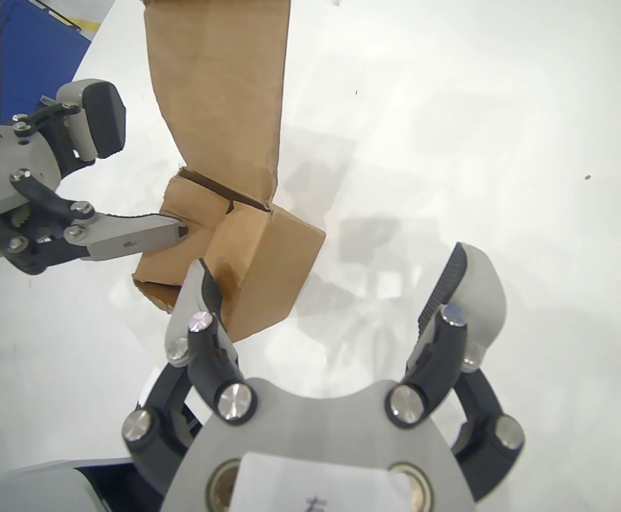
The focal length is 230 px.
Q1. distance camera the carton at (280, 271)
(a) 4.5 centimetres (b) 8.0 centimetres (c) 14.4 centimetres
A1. c

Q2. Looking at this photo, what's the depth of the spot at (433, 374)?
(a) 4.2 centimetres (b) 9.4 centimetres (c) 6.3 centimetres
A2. c

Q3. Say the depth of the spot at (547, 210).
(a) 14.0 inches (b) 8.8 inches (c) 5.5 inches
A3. c

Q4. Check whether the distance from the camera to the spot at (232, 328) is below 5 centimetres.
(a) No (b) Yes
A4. a

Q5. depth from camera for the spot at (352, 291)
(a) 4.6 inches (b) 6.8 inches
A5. b

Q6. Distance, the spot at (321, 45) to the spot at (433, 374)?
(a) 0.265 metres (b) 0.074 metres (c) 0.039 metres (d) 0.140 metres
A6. a

